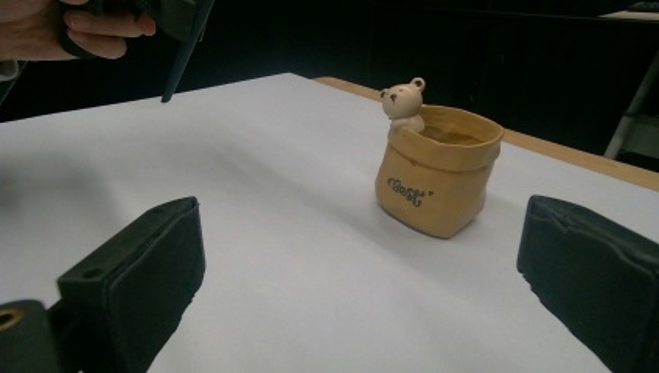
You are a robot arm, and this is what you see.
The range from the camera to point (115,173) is 33 centimeters.
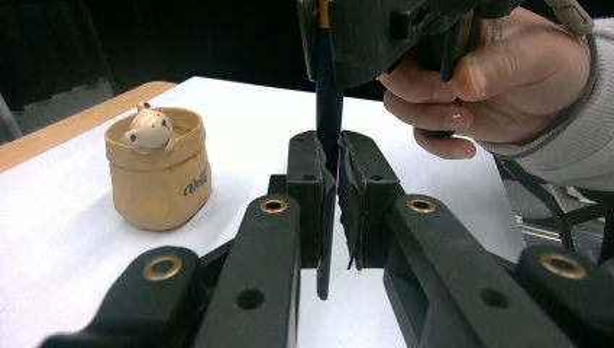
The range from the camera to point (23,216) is 27 centimeters.
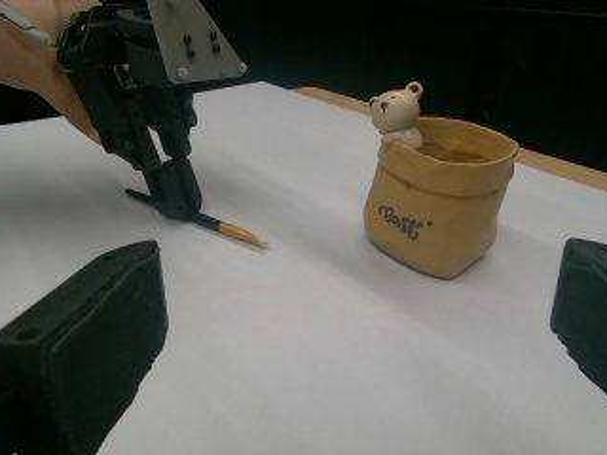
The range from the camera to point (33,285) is 25 centimeters.
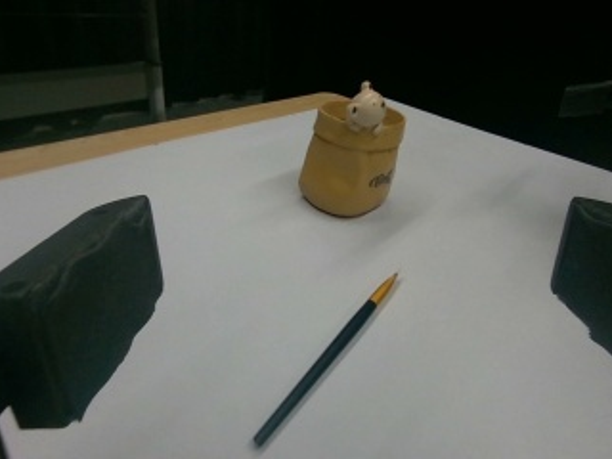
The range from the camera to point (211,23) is 243 centimeters.
